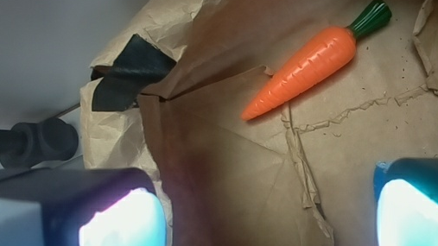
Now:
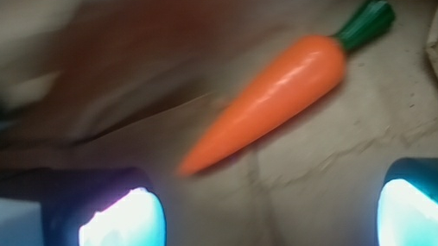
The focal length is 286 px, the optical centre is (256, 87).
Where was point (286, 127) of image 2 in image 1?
[312, 91]
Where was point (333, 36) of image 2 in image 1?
[346, 27]
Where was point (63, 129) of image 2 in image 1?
[158, 88]
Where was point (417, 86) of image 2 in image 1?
[406, 63]
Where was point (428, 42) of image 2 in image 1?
[413, 32]
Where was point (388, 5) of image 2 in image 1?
[386, 6]
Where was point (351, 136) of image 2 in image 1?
[358, 98]
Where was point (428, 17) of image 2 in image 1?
[415, 15]
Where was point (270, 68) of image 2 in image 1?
[303, 49]
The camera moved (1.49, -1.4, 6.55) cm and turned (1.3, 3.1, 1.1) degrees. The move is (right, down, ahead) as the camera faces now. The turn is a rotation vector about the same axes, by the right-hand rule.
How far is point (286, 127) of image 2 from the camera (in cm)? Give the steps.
Same point in image 1: (312, 91)
Lens distortion: small
Without the rotation = (312, 91) rotated by (-1.3, -3.1, -1.1) degrees = (296, 97)
Shift in y = 97 − 127 = -30 px
Pixels from centre = 97 − 87 = 10 px
Depth = (focal length × move down − pixels from centre × move ahead) / shift = (286 × (-1.4) − 10 × 6.55) / (-30) = (-400.4 − 65.5) / (-30) = -465.9 / (-30) = 15.5 cm
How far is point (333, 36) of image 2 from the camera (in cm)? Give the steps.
Same point in image 1: (346, 27)
Lens distortion: small
Without the rotation = (346, 27) rotated by (-1.3, -3.1, -1.1) degrees = (328, 33)
Shift in x = 328 − 333 = -5 px, too small to triangulate
Depth ≈ 14.7 cm
